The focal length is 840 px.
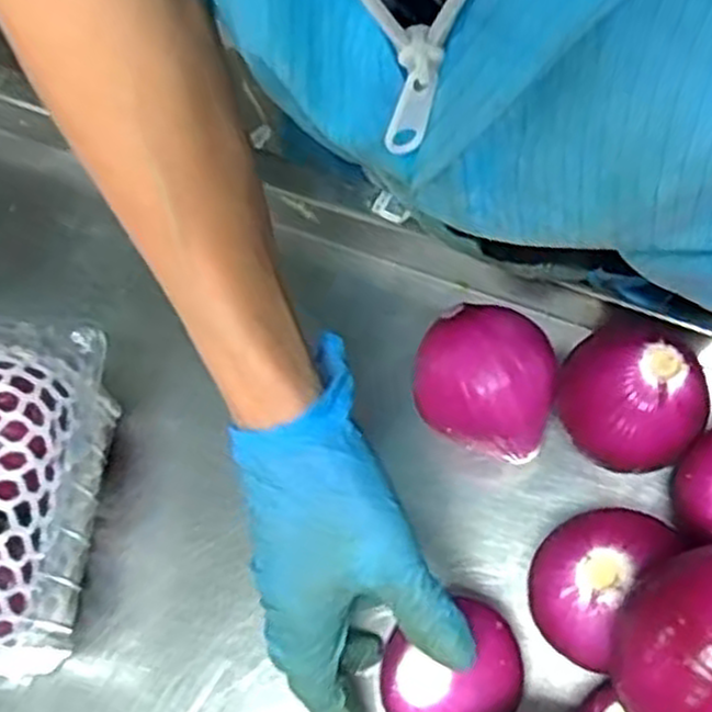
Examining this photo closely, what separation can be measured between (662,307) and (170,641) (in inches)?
12.17

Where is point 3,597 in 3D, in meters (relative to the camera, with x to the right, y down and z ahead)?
(-0.150, 0.109, 0.391)

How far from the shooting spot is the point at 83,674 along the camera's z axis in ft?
1.436

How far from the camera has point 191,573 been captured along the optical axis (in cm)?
45.3

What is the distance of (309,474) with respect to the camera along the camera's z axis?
325 millimetres

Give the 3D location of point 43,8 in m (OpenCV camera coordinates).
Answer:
(-0.095, -0.108, 0.306)

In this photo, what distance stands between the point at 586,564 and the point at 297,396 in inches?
5.94

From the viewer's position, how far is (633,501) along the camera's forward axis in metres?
0.437

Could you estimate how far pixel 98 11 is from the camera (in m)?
0.305

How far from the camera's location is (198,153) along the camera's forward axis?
32.5 cm

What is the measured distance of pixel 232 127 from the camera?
0.342 metres

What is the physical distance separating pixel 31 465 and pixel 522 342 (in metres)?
0.232

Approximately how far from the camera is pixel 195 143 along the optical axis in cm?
32.6

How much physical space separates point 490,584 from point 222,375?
0.612 ft

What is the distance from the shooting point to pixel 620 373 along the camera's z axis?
393 millimetres

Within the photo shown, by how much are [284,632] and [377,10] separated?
248mm

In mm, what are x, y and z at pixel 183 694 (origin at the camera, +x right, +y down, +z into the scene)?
(-84, 173, 428)

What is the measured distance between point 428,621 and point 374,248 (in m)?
0.244
